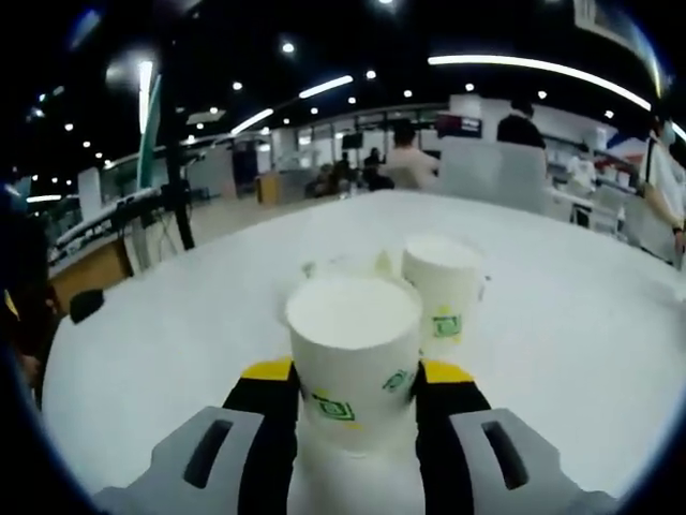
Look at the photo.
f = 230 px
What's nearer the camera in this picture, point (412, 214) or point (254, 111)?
Point (412, 214).
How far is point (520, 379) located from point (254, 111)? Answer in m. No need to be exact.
About 6.23 m.
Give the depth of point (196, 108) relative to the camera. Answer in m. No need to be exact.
About 3.16 m.
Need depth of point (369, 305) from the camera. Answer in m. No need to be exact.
About 0.08 m.
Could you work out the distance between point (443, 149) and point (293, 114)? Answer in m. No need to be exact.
About 5.23 m.
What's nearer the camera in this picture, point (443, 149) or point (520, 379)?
Point (520, 379).
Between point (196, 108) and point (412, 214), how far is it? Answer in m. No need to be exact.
About 5.41 m.
